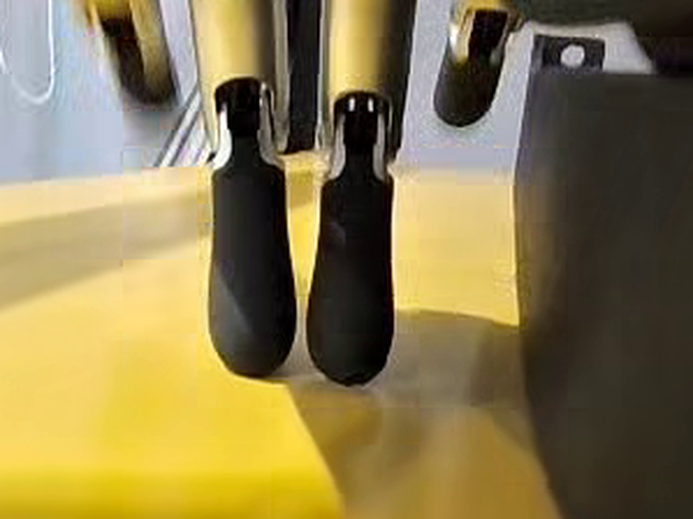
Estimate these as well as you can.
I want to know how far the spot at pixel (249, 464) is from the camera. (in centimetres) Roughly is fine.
Depth: 10 cm.

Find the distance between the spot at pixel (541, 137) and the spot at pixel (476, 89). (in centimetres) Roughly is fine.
Roughly 6 cm.

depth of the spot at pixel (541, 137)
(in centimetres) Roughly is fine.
Its depth is about 11 cm.

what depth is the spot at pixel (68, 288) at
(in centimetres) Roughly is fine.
It's about 18 cm away.

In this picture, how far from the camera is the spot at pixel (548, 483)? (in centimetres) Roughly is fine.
10 cm or so.

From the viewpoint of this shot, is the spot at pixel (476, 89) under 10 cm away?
no

